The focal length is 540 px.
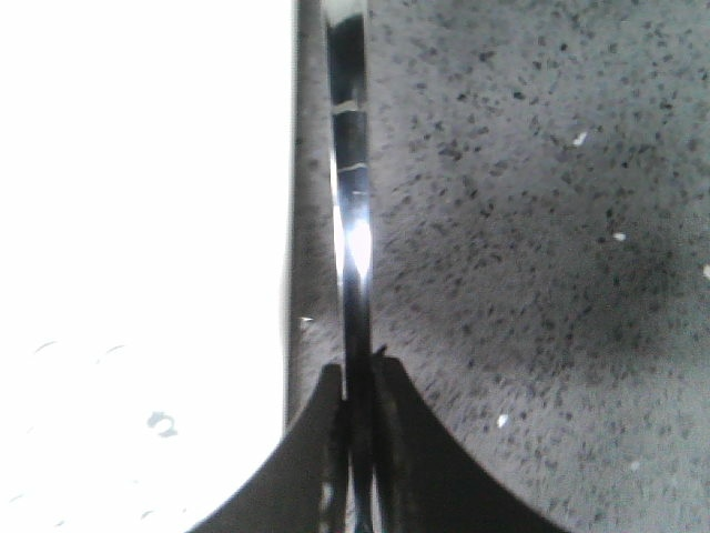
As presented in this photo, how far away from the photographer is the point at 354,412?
95 millimetres

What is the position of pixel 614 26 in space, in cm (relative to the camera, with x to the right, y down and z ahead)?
(7.2, -6.3, 15.2)

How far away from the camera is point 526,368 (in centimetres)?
17.2

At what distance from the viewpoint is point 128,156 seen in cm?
16.2

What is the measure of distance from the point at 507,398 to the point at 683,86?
0.342 ft

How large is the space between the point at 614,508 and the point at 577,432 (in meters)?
0.03

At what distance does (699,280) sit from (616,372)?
1.44 inches

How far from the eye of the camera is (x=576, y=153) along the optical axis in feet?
0.52

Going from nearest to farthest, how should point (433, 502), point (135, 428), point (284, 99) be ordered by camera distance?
point (433, 502) → point (284, 99) → point (135, 428)

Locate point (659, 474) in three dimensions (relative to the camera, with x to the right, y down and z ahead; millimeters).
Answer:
(99, 71, 177)

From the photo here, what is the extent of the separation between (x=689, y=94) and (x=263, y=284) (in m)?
0.13

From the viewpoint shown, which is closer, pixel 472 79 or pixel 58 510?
pixel 472 79

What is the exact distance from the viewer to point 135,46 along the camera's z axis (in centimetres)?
15.6

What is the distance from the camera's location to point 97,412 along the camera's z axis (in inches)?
6.99

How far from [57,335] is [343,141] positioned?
0.13 meters

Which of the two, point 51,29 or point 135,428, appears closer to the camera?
point 51,29

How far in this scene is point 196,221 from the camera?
165mm

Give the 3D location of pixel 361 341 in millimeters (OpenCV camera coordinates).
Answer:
(2, 17, 104)

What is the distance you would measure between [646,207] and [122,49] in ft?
0.52

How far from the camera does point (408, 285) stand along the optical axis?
0.552 feet

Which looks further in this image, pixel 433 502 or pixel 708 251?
pixel 708 251

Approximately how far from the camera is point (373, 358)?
0.365ft

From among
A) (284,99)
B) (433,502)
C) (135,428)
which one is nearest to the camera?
(433,502)
